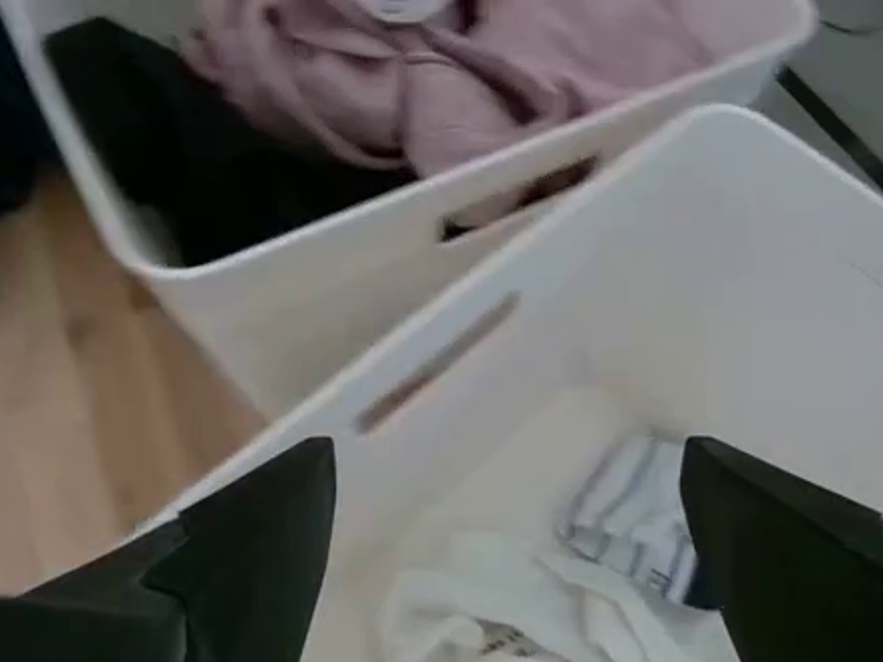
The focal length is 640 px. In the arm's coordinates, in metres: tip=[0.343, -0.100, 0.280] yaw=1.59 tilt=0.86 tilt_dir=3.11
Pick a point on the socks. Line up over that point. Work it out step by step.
Socks: pixel (645, 519)
Where the gripper would land: (434, 626)
Gap right in the picture ~ 0.123 m
Gap up in the picture ~ 0.059 m
Picture right, in the arm's axes = (cos(yaw), sin(yaw)) = (cos(1.59), sin(1.59)) = (-0.019, 1.000)
Picture up, in the arm's axes = (-sin(yaw), cos(yaw)) = (-1.000, -0.019)
Move = gap right * picture right + gap up * picture up = 0.123 * (-0.019, 1.000) + 0.059 * (-1.000, -0.019) = (-0.061, 0.122) m
New position = tip + move = (0.343, -0.100) + (-0.061, 0.122) = (0.282, 0.022) m
Distance to move = sqrt((-0.061)**2 + 0.122**2) = 0.136 m
Lined up to begin with (within 0.02 m)? 0.136 >= 0.02, so no
